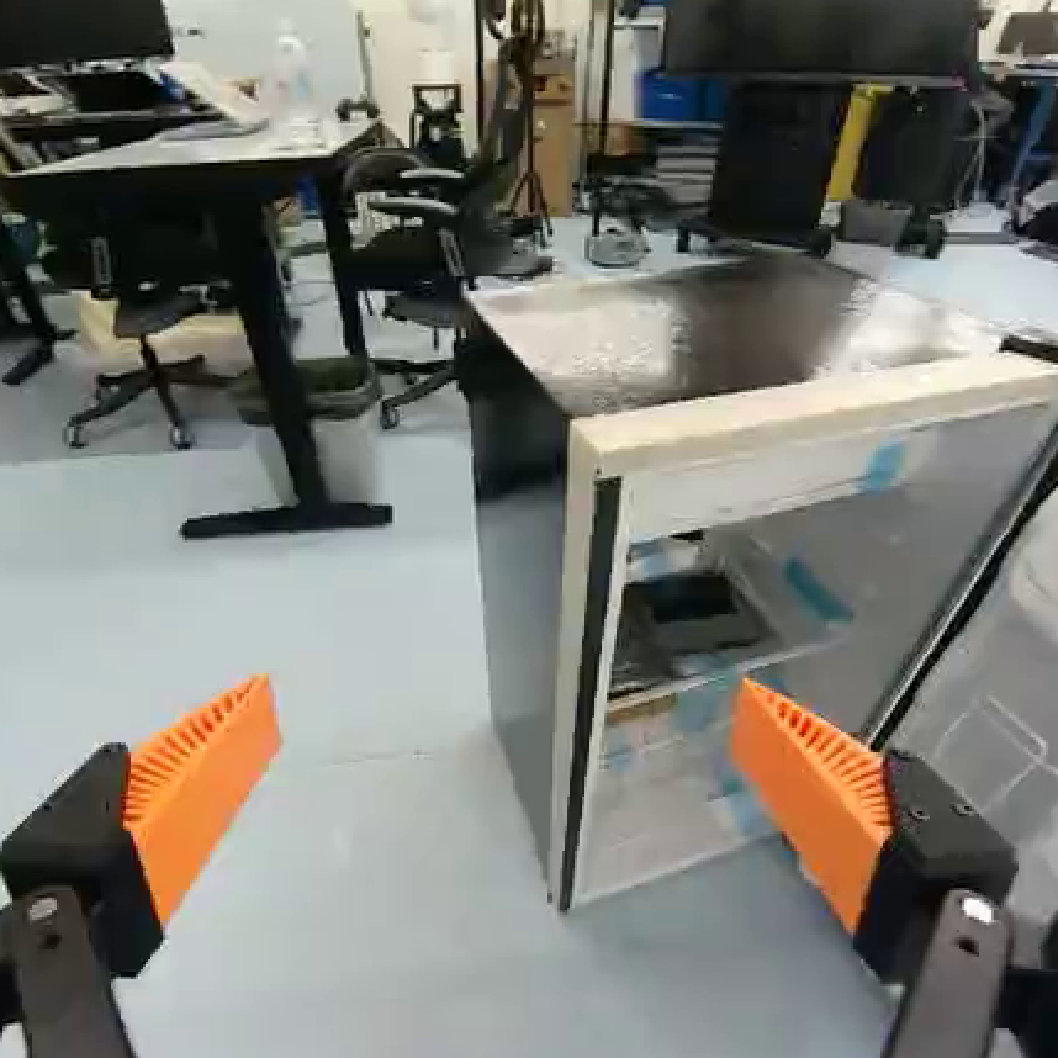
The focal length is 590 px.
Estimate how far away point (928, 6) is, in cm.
285.1
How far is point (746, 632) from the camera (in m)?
0.811
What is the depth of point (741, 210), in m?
3.709
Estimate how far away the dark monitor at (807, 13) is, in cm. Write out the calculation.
Real size ≈ 159.6 cm
Opposite edges: (667, 13), (977, 13)
Size in the image = 977 − 667 = 310 px
Distance = focal length × real size / size in the image = 590 × 159.6 / 310 = 303.8 cm
